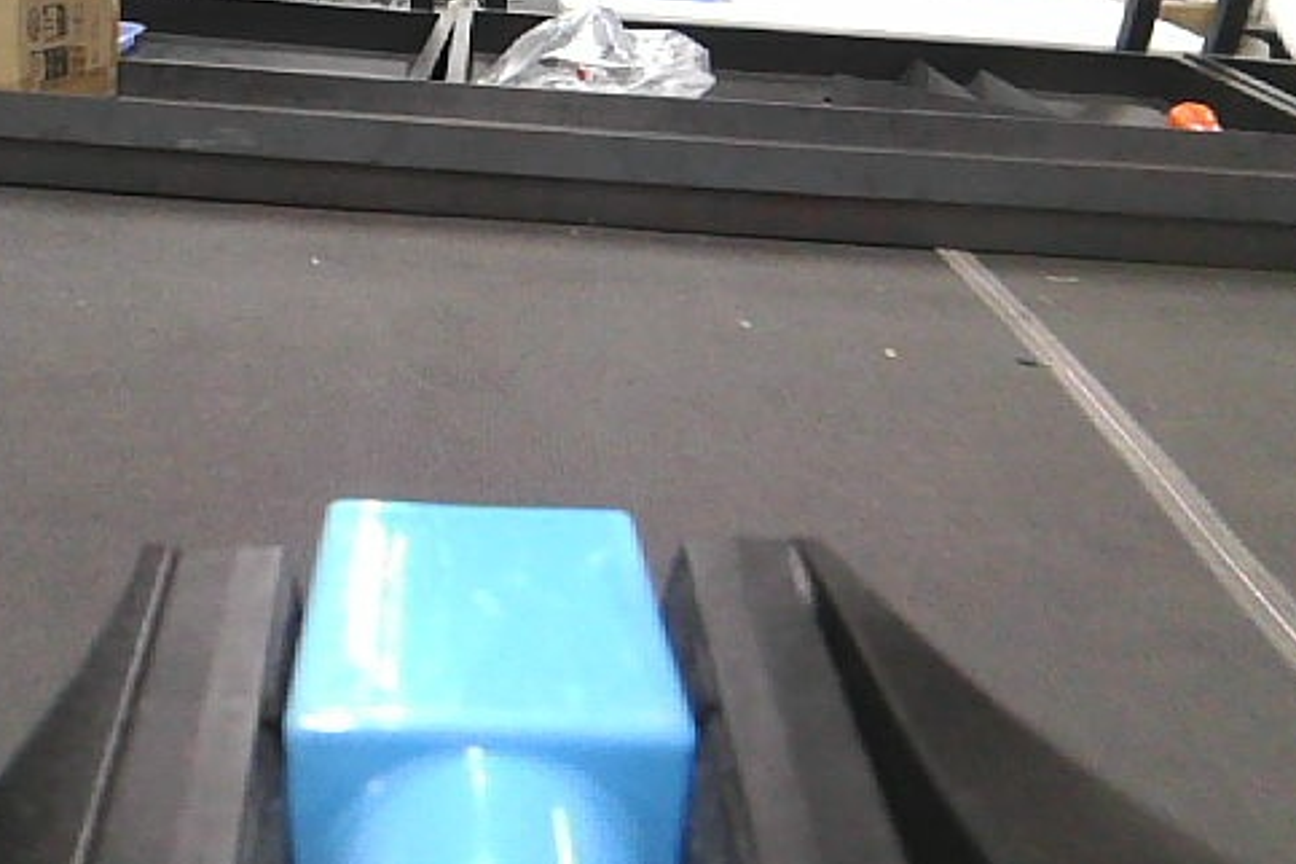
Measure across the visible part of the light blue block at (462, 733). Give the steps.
Actual span ≈ 2.7 cm
Endpoints: (285, 733), (693, 733)
Span in the image = 693 - 285 = 408 px
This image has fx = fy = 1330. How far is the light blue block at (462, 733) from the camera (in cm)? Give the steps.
Depth = focal length * actual span / span in the image = 1330 * 2.7 / 408 = 8.8 cm
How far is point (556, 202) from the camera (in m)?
1.044
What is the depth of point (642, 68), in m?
1.700
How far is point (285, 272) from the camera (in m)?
0.931
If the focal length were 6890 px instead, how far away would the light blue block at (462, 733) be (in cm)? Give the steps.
Depth = focal length * actual span / span in the image = 6890 * 2.7 / 408 = 45.6 cm
